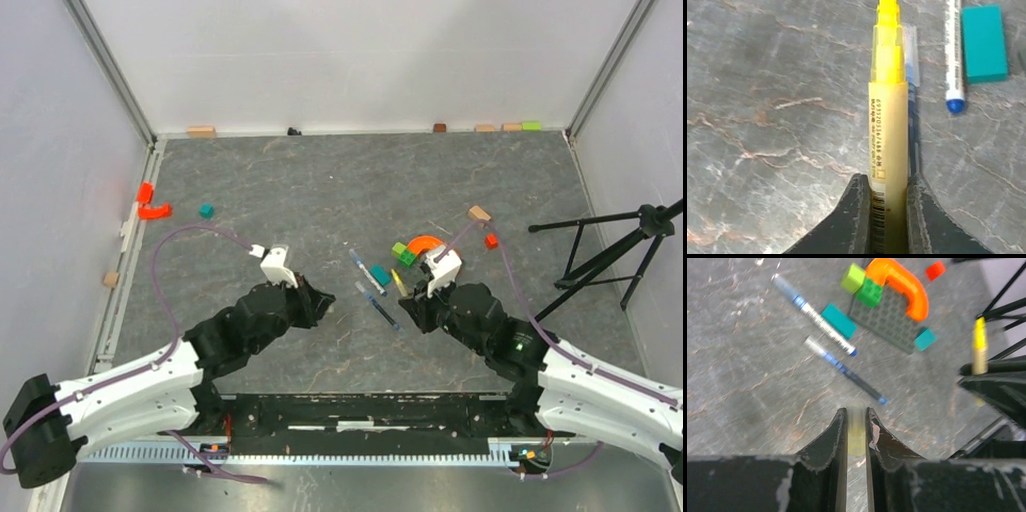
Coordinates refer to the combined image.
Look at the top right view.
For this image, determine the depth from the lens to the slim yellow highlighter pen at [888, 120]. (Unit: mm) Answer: 123 mm
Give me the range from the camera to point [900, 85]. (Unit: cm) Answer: 12.3 cm
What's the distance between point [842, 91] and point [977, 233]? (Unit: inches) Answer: 5.1 in
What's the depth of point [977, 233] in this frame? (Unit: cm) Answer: 26.2 cm
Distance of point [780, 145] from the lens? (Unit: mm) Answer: 309 mm
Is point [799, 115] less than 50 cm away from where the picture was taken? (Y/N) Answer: Y
